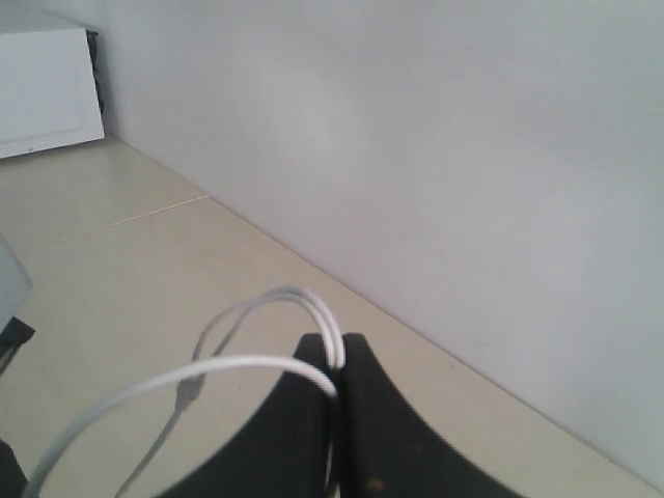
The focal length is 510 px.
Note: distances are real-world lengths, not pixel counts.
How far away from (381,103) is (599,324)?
32.6 centimetres

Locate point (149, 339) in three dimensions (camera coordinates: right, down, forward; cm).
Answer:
(-22.5, 13.7, 64.0)

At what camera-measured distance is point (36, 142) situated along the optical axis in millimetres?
1105

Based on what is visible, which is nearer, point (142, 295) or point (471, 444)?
point (471, 444)

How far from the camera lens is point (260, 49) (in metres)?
0.729

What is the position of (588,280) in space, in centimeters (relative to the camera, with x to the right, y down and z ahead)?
(24.3, 4.8, 48.6)

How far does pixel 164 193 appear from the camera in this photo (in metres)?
0.984

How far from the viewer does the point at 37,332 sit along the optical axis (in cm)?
64.2

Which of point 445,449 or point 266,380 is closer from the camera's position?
point 445,449

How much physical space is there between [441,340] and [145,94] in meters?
0.770

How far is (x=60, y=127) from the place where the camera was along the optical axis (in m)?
1.127

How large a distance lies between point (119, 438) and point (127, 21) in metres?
0.802

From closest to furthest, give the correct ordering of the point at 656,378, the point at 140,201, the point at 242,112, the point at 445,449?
the point at 445,449, the point at 656,378, the point at 242,112, the point at 140,201

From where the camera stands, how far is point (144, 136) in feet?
3.657

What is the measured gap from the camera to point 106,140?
1202mm

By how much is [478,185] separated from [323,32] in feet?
0.889

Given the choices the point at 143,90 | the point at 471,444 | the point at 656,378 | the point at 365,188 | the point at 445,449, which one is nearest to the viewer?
the point at 445,449

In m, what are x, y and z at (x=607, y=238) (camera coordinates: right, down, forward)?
(0.247, 0.008, 0.459)

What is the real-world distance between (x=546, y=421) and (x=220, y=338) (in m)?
0.393

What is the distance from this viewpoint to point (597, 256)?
472 mm

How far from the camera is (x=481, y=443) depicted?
545 millimetres

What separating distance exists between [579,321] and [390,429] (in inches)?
19.41

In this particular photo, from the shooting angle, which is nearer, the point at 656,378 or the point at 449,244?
the point at 656,378
